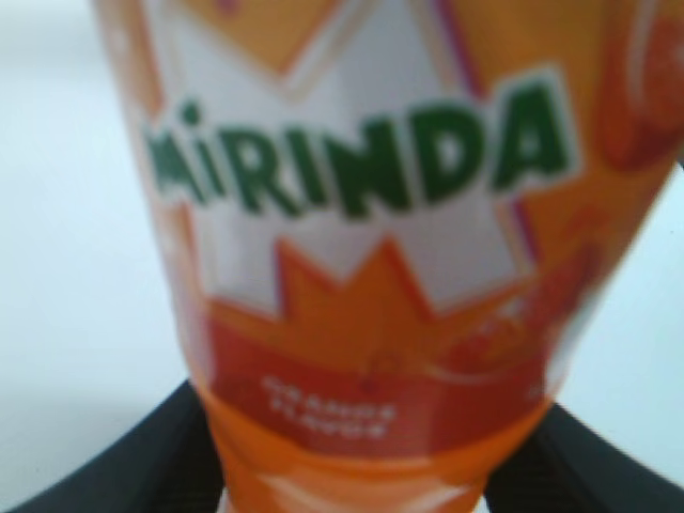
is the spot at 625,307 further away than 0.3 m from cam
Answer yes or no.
No.

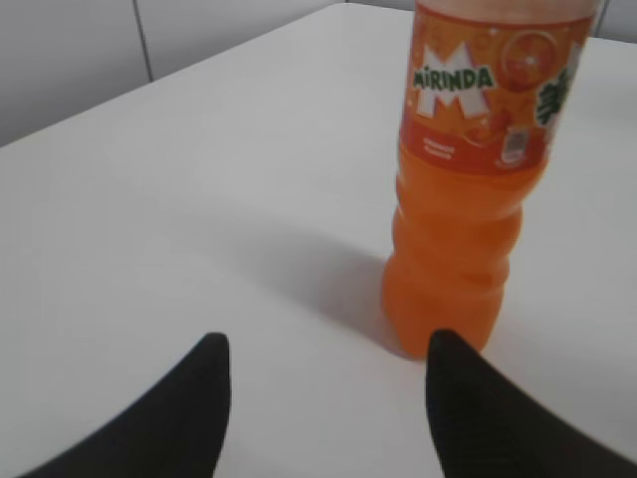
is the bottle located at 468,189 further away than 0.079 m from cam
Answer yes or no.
Yes.

